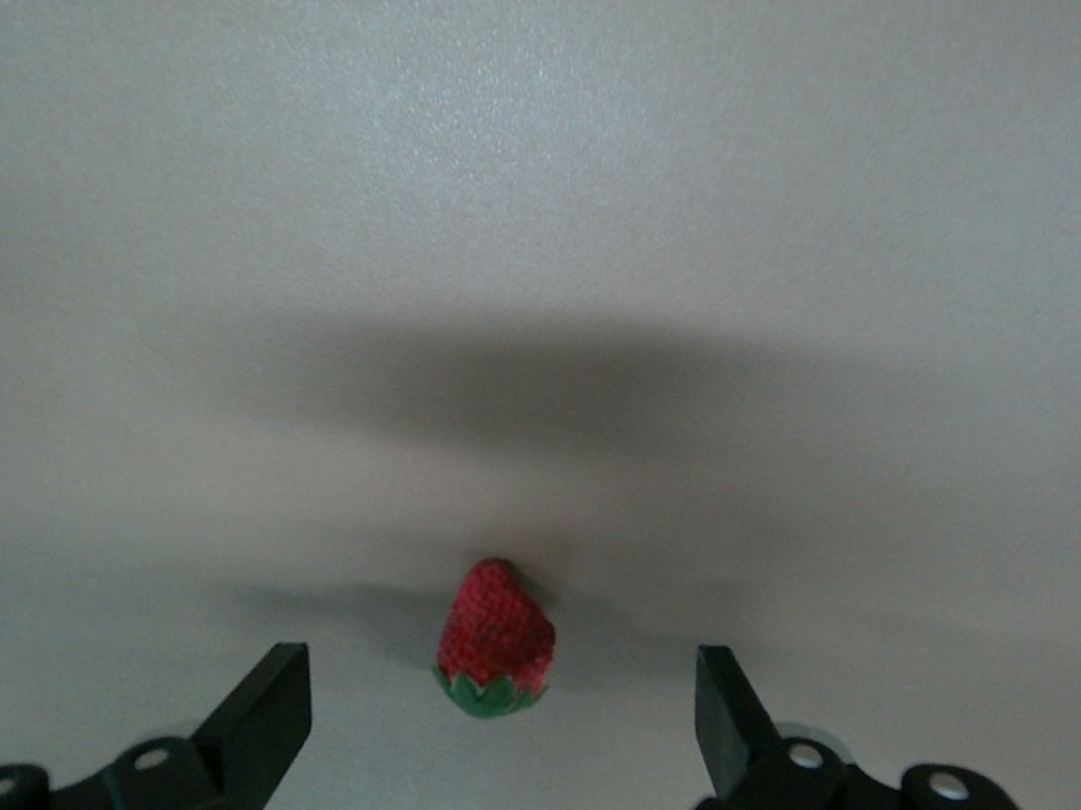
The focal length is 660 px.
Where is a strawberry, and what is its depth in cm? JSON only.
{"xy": [497, 642], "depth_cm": 16.6}
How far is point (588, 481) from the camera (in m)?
0.181
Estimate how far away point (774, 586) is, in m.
0.191
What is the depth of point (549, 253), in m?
0.164
